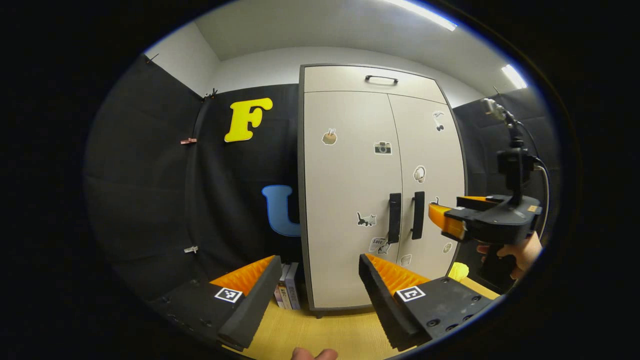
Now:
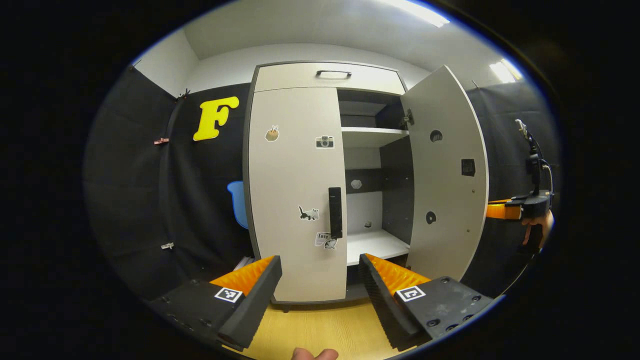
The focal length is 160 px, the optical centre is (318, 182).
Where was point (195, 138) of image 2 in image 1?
[226, 139]
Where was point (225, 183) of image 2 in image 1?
[260, 187]
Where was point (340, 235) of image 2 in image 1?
[396, 240]
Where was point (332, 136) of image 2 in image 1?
[389, 142]
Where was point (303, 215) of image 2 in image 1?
[360, 221]
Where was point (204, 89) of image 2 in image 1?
[233, 89]
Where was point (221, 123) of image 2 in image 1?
[254, 124]
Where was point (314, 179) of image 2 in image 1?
[373, 185]
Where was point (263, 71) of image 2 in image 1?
[309, 71]
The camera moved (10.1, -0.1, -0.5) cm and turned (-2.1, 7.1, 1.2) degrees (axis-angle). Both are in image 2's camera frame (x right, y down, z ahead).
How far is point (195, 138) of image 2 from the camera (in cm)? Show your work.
Match in image 1: (226, 139)
Lens distortion: too large to triangulate
Depth ≈ 72.9 cm
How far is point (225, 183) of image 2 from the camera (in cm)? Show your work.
Match in image 1: (260, 187)
Lens distortion: too large to triangulate
Depth ≈ 76.8 cm
